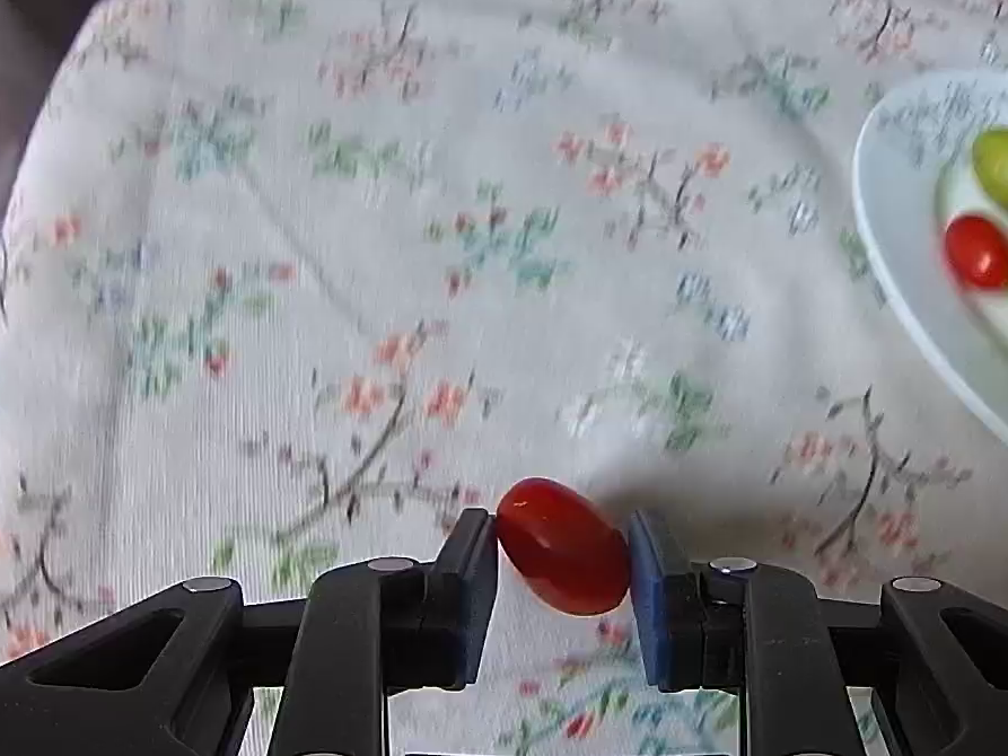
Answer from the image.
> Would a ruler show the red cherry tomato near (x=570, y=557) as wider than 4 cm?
nope
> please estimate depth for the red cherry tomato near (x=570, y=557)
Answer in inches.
5.8 in
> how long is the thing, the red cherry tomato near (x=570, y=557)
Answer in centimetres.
2.9 cm
